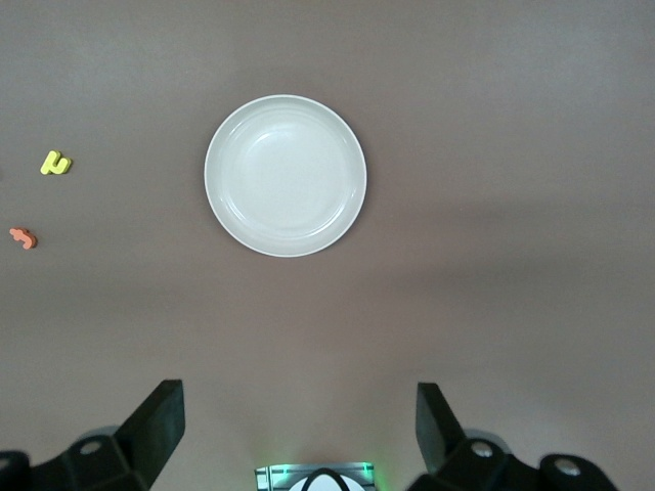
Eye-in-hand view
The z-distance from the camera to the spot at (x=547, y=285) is 22 inches.
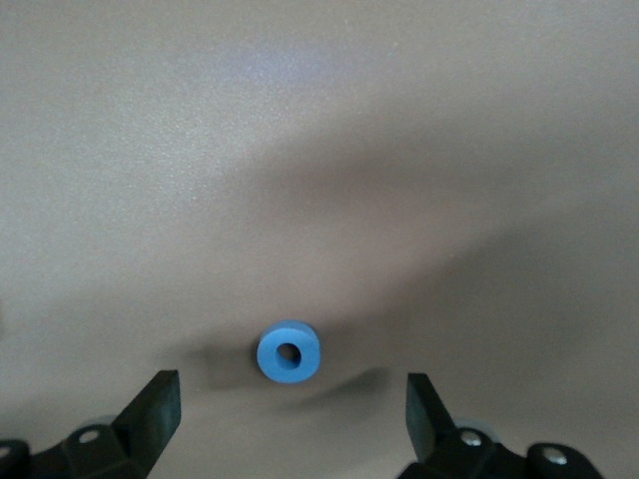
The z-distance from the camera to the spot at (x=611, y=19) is 5 inches.
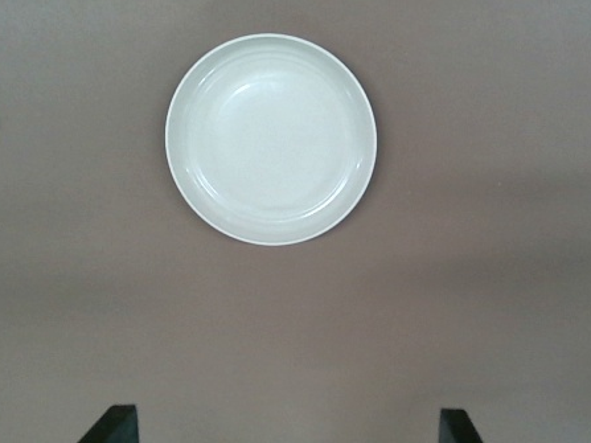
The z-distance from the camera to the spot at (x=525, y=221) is 20 inches.
